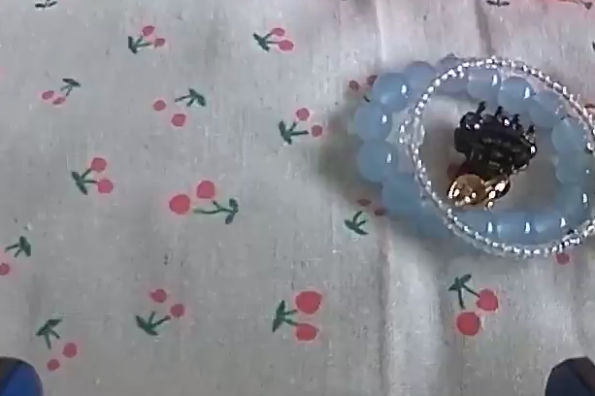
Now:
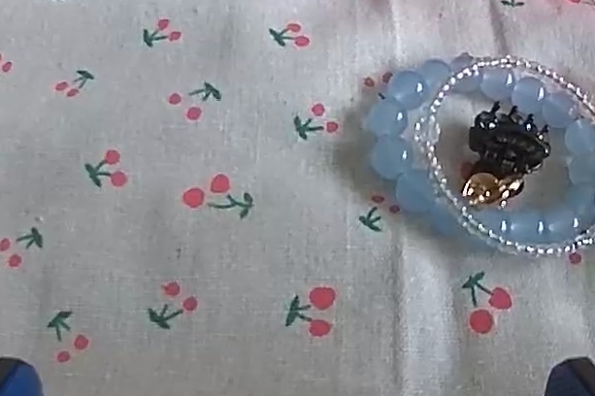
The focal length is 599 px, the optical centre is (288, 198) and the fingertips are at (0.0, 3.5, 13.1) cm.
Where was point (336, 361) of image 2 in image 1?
[323, 365]
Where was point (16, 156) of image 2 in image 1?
[4, 164]
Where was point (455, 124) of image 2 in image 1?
[440, 126]
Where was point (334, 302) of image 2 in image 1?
[320, 306]
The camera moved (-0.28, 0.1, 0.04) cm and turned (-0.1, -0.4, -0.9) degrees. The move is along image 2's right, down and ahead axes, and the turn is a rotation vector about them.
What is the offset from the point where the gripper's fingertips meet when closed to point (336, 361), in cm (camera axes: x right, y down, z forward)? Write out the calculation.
Same point in image 1: (323, 365)
Lens distortion: too large to triangulate
Depth by eye: about 13.7 cm
Right of the camera = (x - centre x) * depth / focal length = (336 - 288) * 13.7 / 599 = 1.1 cm
Down from the camera = (y - centre y) * depth / focal length = (361 - 198) * 13.7 / 599 = 3.7 cm
From the fingertips = (right, down, depth) - fingertips = (1.1, 3.7, 13.7) - (0.0, 3.5, 13.1) = (1.1, 0.2, 0.6) cm
Would closing now pinch that exact spot? maybe
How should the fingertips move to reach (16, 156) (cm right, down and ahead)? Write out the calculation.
Same point in image 1: (4, 164)
Lens distortion: too large to triangulate
Depth by eye: about 16.4 cm
Right of the camera: about -8.1 cm
Down from the camera: about -1.2 cm
From the fingertips = (right, down, depth) - fingertips = (-8.1, -1.2, 16.4) - (0.0, 3.5, 13.1) = (-8.1, -4.7, 3.3) cm
Would closing now pinch that exact spot? no
